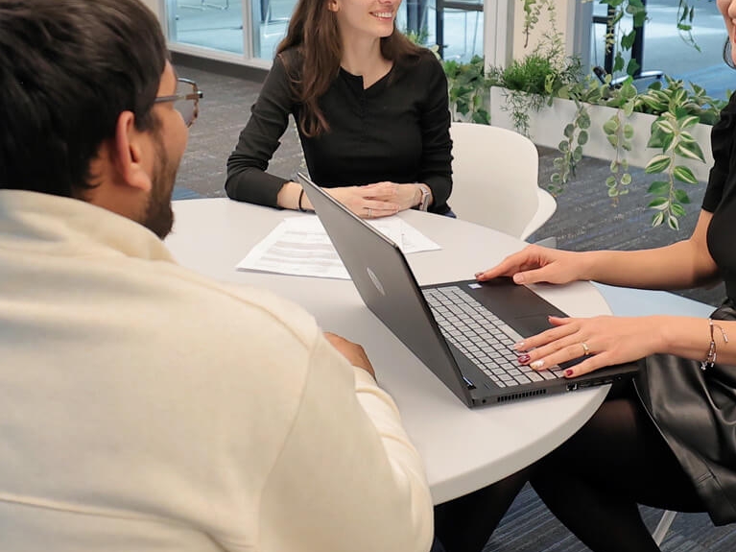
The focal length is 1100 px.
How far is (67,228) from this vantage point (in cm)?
88

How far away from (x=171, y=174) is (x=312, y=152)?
62.0 inches

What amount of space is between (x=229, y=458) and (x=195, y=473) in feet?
0.10

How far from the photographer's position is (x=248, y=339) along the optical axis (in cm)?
87

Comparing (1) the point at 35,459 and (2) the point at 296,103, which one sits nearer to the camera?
(1) the point at 35,459

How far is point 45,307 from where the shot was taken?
33.1 inches

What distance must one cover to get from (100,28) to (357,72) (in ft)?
5.54

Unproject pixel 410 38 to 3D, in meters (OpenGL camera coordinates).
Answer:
(0.09, 0.56, -2.70)

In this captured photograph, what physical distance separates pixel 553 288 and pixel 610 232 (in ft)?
8.90

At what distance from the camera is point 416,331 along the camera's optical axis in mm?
1442

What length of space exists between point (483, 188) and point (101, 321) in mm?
1967

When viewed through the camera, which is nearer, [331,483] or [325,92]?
[331,483]

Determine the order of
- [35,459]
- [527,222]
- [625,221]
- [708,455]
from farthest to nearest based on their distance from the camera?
1. [625,221]
2. [527,222]
3. [708,455]
4. [35,459]

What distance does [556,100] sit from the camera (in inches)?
130

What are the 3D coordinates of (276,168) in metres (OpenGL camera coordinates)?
(-0.47, 0.54, -5.57)

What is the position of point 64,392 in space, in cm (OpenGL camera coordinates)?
(-23, -9, -82)

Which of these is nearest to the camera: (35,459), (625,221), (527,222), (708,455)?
(35,459)

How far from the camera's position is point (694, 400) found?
180 cm

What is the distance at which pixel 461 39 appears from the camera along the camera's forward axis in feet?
23.3

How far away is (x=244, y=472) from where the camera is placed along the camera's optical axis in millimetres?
875

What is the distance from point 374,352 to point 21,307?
762mm

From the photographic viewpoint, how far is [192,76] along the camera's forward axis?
776 centimetres

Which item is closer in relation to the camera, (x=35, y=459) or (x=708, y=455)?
(x=35, y=459)
